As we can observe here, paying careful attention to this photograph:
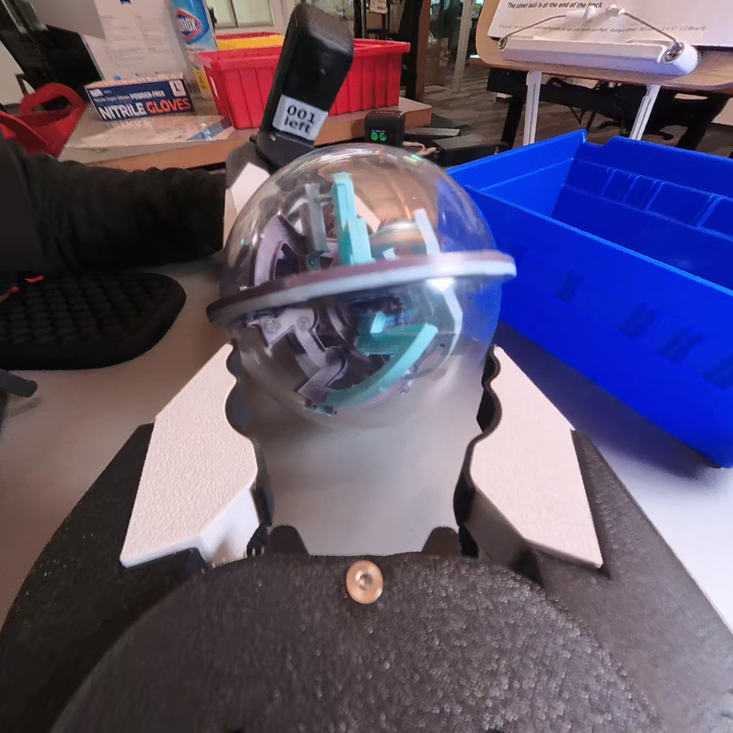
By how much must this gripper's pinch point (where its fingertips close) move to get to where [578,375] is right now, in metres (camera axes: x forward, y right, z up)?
(0.092, 0.169, -0.022)

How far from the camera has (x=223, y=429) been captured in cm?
8.3

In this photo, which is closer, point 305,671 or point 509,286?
point 305,671

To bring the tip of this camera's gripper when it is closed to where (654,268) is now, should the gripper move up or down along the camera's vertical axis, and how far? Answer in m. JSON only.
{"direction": "up", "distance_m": 0.039}

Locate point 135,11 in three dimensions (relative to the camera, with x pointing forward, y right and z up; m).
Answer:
(0.758, -0.569, 0.876)

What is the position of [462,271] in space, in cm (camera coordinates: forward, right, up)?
(10.1, 3.2, 3.1)

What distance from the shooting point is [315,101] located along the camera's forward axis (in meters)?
0.242

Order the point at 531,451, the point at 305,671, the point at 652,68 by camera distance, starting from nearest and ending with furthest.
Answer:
1. the point at 305,671
2. the point at 531,451
3. the point at 652,68

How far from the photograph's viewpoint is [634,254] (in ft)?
0.564

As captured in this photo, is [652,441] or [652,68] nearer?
[652,441]

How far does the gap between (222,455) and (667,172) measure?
43.6 cm

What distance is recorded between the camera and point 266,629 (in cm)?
4.5

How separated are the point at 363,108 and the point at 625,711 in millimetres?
924

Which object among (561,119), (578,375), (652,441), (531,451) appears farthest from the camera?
(561,119)

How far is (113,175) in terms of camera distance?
0.331 meters

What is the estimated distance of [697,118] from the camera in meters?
1.311

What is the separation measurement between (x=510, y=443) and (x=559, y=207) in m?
0.416

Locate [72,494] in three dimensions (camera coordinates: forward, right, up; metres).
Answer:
(0.199, -0.190, -0.082)

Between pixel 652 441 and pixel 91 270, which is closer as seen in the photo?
pixel 652 441

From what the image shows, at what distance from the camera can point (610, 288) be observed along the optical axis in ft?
0.630

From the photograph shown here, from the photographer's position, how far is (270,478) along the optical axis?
20.0 cm

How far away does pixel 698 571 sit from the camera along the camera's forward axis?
159 millimetres

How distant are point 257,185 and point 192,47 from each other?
0.981 m

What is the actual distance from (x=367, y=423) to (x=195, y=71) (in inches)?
47.21

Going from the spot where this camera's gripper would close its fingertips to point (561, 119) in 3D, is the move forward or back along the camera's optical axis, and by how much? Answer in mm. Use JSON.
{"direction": "forward", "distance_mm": 3201}

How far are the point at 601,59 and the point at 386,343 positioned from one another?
0.421 metres

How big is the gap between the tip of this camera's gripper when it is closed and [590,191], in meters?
0.365
